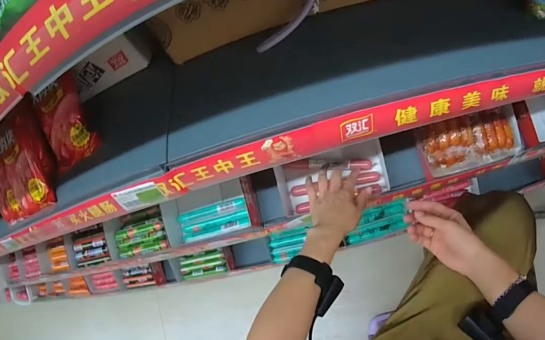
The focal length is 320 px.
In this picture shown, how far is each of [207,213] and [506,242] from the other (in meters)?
0.558

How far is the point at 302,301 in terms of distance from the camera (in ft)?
1.235

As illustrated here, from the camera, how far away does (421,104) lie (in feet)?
1.006

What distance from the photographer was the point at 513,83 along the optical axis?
277 mm

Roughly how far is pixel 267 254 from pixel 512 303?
2.155 feet

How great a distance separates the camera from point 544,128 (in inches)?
19.27

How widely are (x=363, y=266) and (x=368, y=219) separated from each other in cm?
22.4

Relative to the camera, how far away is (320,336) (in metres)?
0.903

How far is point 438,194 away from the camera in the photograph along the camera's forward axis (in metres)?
0.749

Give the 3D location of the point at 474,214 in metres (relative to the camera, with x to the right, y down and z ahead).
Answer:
(0.319, 0.075, 0.430)

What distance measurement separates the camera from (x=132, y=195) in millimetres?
394

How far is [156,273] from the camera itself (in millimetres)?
933

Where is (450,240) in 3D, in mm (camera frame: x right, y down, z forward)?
(236, 98, 374)

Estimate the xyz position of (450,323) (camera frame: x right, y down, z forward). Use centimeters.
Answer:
(23.5, 22.0, 35.3)

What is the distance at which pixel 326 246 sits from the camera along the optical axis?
43.9 centimetres

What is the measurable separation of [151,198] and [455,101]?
0.392 meters

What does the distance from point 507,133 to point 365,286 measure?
66.0cm
